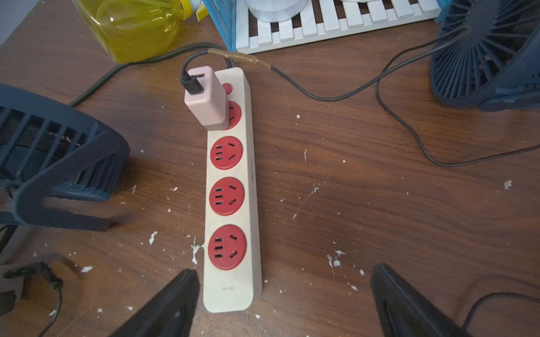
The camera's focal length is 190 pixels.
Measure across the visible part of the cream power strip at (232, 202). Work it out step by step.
Actual size ≈ 23.5 cm
Edge pixels: (232, 68), (232, 311)
Size in the image = 311 − 68 = 243 px
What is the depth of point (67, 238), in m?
0.239
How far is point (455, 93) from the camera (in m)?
0.184
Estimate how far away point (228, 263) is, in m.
0.161
